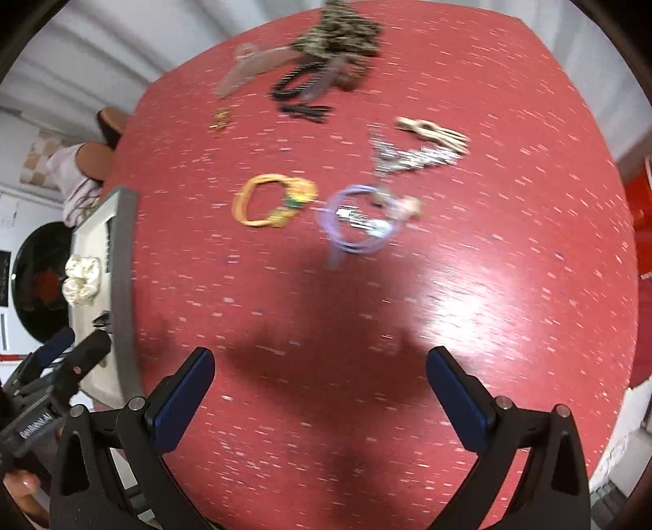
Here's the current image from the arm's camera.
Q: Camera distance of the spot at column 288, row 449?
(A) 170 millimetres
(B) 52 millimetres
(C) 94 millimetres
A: (A)
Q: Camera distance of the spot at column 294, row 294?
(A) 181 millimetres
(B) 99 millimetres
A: (A)
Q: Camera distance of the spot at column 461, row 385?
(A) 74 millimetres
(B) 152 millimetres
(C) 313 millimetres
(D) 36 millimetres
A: (A)
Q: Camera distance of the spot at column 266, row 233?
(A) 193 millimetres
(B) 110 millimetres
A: (A)
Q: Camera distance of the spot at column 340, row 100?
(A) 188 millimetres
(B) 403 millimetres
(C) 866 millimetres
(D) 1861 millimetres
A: (A)
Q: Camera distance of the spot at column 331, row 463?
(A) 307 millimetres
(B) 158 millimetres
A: (B)
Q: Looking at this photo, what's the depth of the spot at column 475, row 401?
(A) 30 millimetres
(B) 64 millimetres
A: (B)
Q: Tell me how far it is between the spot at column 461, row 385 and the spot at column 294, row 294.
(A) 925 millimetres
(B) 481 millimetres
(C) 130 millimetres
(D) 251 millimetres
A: (C)
